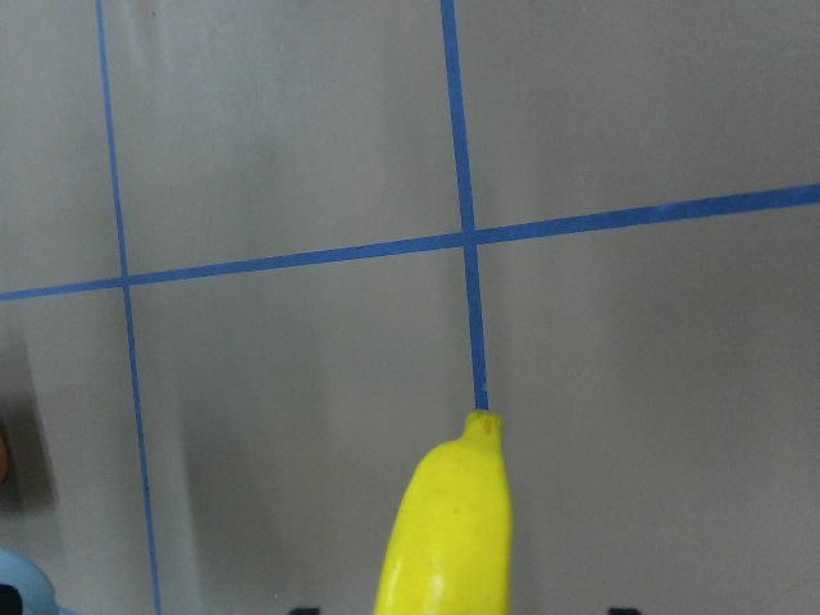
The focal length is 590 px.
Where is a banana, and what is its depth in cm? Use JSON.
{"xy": [449, 550], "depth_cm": 14.2}
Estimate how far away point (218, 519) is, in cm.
57.0
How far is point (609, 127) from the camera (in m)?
0.355
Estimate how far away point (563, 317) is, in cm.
37.9
